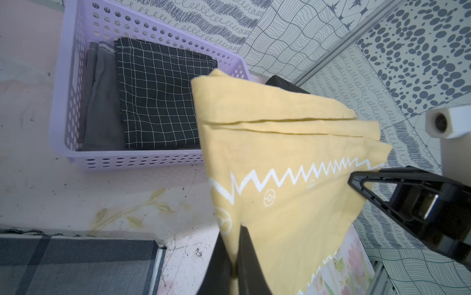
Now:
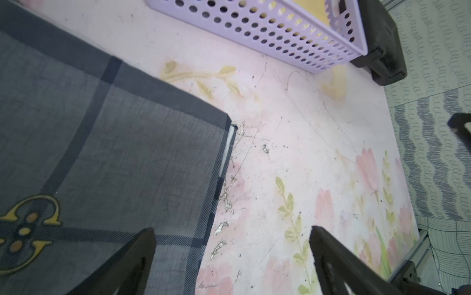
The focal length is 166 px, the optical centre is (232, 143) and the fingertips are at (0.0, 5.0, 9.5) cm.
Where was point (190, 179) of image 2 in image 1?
out of view
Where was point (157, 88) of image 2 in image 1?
[82, 249]
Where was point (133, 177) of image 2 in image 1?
out of view
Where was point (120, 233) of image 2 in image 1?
out of view
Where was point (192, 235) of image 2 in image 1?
out of view
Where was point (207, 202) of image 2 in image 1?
out of view
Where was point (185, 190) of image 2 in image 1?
out of view
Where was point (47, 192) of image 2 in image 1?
out of view
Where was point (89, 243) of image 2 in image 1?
out of view
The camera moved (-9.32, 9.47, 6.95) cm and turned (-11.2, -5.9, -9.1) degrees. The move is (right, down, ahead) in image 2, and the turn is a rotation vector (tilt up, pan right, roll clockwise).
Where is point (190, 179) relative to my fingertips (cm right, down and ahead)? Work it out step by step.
In image 1: out of view, so can't triangulate
Estimated depth ≈ 15.9 cm
Right of the camera ≈ -4.1 cm
Down from the camera ≈ 3.2 cm
From the fingertips = (right, down, depth) - fingertips = (-4.1, 3.2, 15.9) - (0.0, 5.0, 9.5) = (-4.1, -1.8, 6.4) cm
If I closed now, would that point be between the fingertips? no
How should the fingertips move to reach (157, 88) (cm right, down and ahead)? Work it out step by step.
In image 1: (82, 249)
Lens distortion: small, but non-square pixels can throw off triangulation
Estimated depth ≈ 15.5 cm
Right of the camera ≈ -7.1 cm
Down from the camera ≈ -4.8 cm
From the fingertips = (right, down, depth) - fingertips = (-7.1, -4.8, 15.5) - (0.0, 5.0, 9.5) = (-7.1, -9.8, 6.0) cm
If I closed now, would that point be between the fingertips? no
